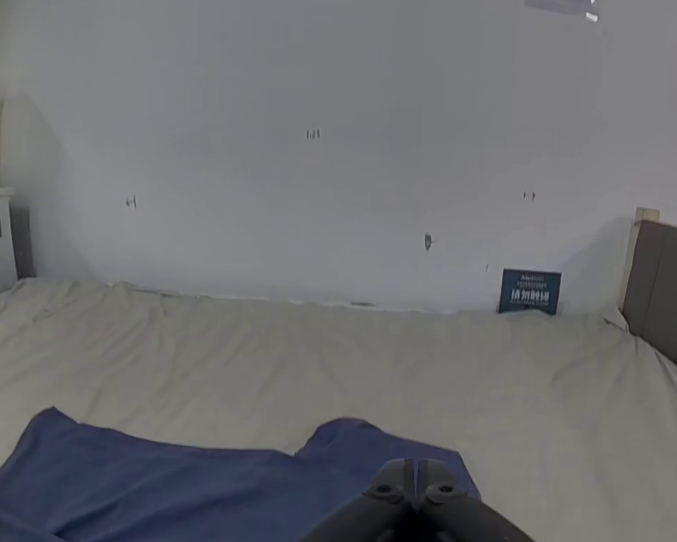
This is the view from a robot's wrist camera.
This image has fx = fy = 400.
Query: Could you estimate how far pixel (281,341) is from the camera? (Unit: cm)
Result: 82.4 centimeters or so.
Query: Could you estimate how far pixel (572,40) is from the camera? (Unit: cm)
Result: 85.5 centimeters or so.
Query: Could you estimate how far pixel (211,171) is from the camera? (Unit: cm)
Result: 115.1 centimeters or so.
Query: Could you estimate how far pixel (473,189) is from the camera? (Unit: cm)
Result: 101.4 centimeters or so.
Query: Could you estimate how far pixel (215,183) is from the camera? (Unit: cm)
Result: 115.7 centimeters or so.
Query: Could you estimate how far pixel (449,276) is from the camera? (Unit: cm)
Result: 107.9 centimeters or so.
